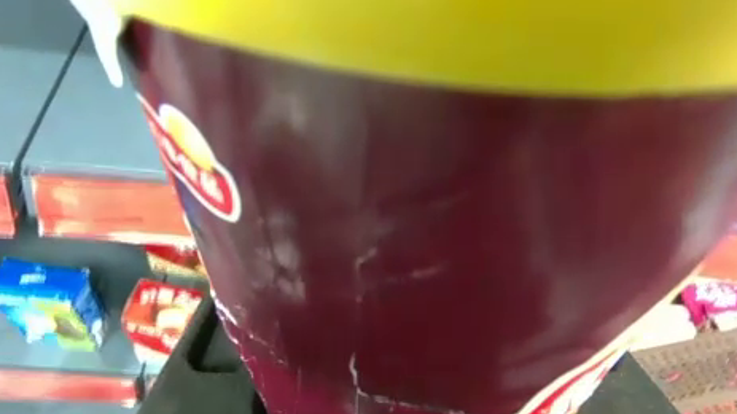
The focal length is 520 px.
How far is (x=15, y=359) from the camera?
0.632 m

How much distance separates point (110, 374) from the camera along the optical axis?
0.635 m

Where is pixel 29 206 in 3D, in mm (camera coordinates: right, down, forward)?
(-234, -1, 350)

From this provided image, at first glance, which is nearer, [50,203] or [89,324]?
[50,203]

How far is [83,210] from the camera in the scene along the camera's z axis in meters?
0.351

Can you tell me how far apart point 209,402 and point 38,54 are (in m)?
0.443

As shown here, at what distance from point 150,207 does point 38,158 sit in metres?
0.090

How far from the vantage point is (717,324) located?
0.683m

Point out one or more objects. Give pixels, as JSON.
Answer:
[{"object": "held can", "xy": [479, 231]}]

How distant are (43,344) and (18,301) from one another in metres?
0.102

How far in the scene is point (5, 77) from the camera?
397 mm

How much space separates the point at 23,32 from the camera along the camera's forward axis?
0.427 metres

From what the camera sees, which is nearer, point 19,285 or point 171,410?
point 171,410

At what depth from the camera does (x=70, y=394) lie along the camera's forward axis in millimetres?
650

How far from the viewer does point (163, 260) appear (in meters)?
0.640

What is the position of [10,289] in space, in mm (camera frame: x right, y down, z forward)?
(-403, 92, 565)

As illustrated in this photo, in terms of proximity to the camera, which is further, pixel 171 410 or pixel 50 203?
pixel 50 203

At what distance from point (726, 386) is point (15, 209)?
586 millimetres
